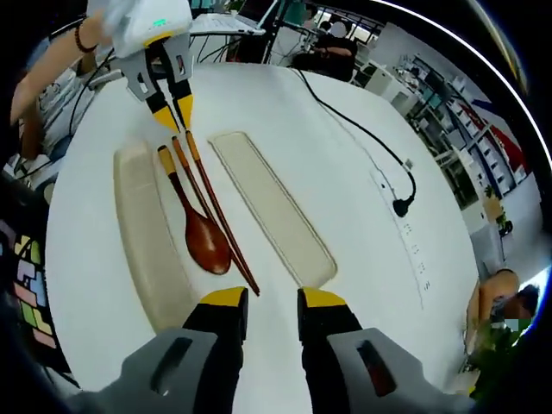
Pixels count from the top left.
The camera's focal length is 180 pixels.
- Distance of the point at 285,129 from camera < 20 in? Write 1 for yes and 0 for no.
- 1
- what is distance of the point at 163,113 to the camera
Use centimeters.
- approximately 16 cm
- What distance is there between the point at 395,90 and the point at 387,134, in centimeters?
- approximately 282 cm
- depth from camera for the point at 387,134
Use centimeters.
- approximately 44 cm
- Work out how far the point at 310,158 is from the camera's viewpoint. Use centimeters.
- approximately 27 cm
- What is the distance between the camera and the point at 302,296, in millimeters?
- approximately 94 mm
